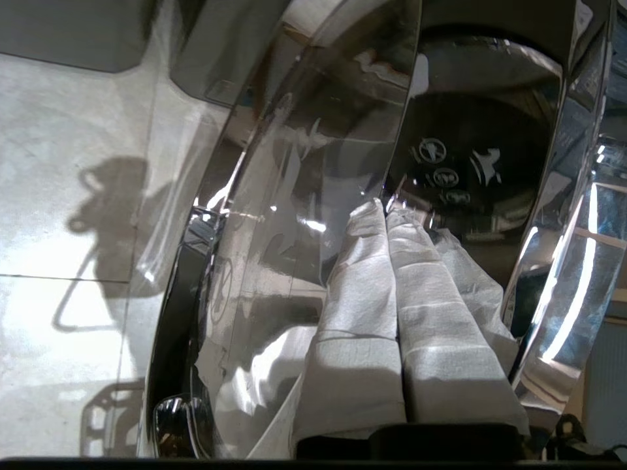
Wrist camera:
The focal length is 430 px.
> I'd like to know how much farther pixel (614, 408) is than the floor at (25, 163) from where the camera is.
50.1 centimetres
> From the camera, how far is pixel (106, 433)?
82.9 centimetres
> What distance separates pixel (88, 214) from the camera?
81.5 centimetres
